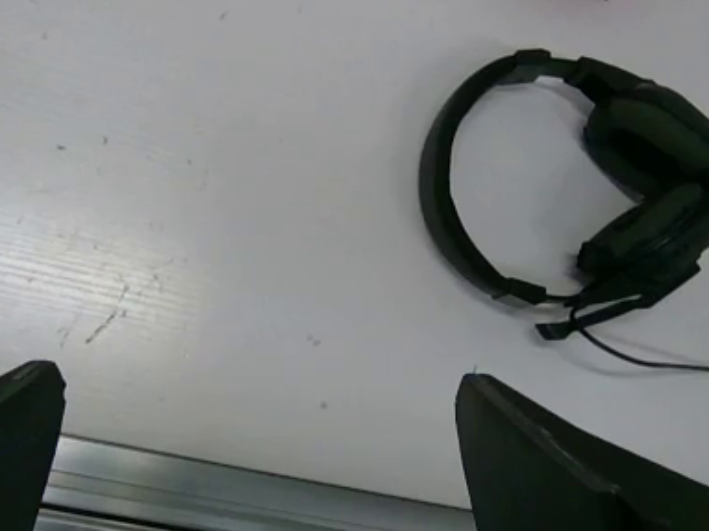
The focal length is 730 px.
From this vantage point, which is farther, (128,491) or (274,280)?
(274,280)

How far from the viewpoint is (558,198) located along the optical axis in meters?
0.519

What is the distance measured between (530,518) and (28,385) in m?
0.089

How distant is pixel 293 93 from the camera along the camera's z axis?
46.8 centimetres

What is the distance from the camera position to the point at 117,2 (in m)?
0.439

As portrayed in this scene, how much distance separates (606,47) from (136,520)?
1.495ft

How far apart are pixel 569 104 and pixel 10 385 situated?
478 millimetres

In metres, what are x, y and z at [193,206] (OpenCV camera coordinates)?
(-0.098, -0.036, 0.438)

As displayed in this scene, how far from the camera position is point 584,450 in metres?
0.101

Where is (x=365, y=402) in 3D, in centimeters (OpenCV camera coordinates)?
(0.6, 8.6, 45.6)

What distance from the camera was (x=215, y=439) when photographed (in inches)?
16.69

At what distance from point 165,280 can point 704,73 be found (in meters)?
0.428

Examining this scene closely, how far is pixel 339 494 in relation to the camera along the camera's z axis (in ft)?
1.455

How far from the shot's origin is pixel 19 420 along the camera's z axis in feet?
0.404

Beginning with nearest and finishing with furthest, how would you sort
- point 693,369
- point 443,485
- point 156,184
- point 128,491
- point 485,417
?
1. point 485,417
2. point 128,491
3. point 156,184
4. point 443,485
5. point 693,369

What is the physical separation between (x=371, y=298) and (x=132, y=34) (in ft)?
0.723

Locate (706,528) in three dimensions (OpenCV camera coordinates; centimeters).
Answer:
(3.4, 2.6, 7.2)

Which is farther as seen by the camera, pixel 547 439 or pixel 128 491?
pixel 128 491

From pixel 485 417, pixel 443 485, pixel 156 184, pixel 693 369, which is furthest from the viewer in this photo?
pixel 693 369

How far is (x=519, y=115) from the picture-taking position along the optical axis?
1.698 ft

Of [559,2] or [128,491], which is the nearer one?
[128,491]

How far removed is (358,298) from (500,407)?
0.342m

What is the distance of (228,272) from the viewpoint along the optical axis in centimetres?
43.9
